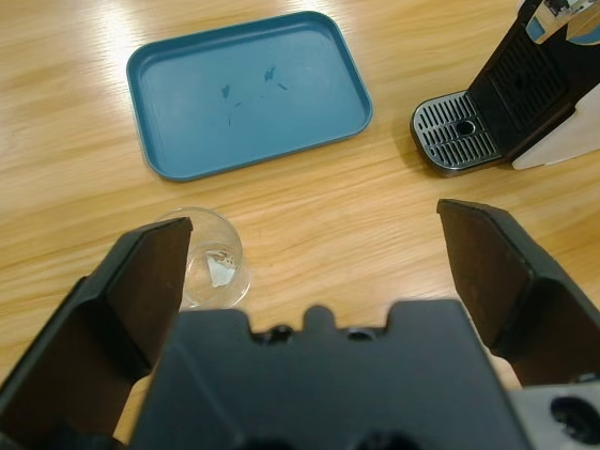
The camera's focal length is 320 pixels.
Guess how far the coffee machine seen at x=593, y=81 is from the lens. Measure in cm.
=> It's 21.6 centimetres away.
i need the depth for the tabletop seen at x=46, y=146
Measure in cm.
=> It's 31.8 centimetres away.
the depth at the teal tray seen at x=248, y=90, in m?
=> I'd say 0.347 metres.
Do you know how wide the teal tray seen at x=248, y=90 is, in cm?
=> 24.1 centimetres wide.
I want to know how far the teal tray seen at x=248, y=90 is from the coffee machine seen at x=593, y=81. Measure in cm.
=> ~30.0 centimetres
